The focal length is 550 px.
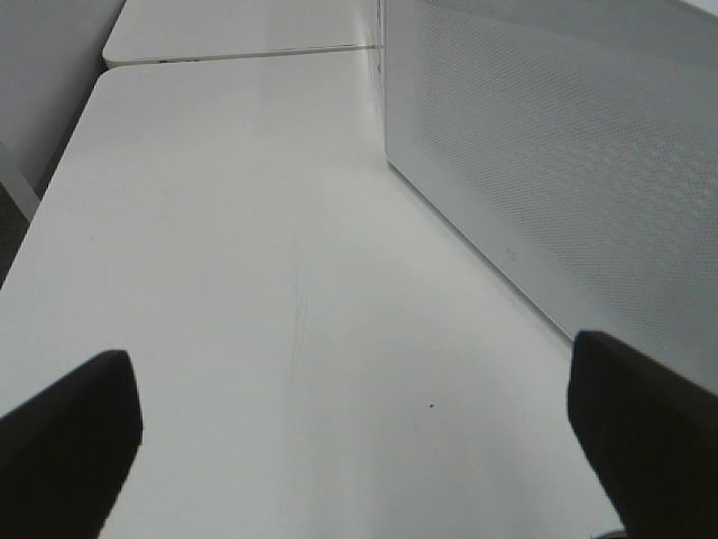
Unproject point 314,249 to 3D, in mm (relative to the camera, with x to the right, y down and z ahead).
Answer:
(-38, 4, 493)

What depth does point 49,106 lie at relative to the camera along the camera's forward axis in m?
0.631

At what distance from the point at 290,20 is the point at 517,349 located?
56.7 centimetres

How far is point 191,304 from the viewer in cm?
46.1

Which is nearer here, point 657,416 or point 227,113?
point 657,416

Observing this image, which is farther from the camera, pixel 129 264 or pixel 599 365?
pixel 129 264

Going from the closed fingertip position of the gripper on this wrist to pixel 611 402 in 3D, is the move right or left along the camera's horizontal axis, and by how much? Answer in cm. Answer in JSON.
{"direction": "right", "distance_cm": 4.8}

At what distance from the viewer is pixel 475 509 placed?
1.131 feet

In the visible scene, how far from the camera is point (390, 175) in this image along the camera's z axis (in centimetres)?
55.1

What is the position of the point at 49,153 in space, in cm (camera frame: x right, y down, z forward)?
(-34.5, -10.3, 62.9)

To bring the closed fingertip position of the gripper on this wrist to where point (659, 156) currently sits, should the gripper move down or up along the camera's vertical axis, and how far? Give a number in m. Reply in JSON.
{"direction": "up", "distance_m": 0.076}

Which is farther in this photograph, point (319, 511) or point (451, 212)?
point (451, 212)

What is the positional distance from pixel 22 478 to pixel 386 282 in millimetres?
389

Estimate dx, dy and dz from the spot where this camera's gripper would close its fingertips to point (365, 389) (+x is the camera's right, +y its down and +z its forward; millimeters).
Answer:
(6, 73, 281)

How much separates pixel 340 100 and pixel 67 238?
1.053ft

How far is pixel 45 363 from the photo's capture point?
17.00 inches

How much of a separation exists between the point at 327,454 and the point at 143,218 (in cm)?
29.4

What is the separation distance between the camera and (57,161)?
24.69 inches

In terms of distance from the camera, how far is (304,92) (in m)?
0.655

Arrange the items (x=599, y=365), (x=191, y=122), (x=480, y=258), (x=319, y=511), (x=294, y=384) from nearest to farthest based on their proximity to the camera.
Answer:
(x=599, y=365)
(x=319, y=511)
(x=294, y=384)
(x=480, y=258)
(x=191, y=122)

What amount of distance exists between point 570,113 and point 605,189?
0.154 feet

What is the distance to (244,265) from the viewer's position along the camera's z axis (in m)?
0.485

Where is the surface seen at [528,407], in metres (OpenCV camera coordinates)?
(0.119, 0.112, 0.386)

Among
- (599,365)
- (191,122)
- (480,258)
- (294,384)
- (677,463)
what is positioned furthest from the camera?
(191,122)

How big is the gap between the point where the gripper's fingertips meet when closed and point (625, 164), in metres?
0.240

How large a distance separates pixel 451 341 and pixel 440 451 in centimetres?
8.5

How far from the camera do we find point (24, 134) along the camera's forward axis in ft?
1.918
